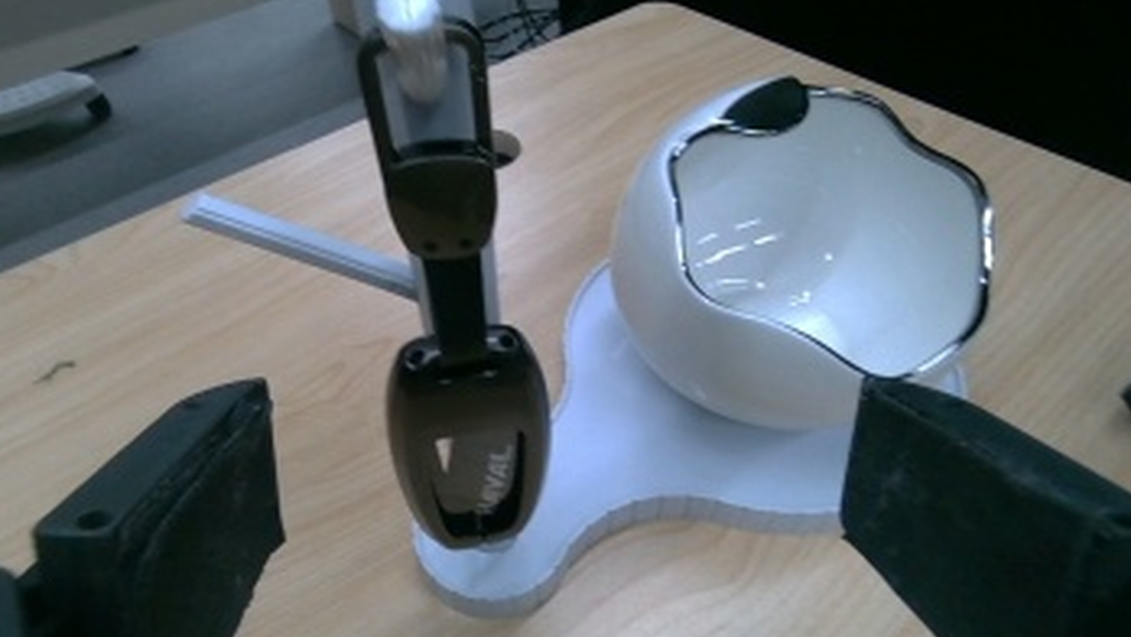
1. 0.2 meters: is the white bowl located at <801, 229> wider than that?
no
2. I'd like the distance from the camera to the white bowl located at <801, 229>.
Approximately 0.304 meters.
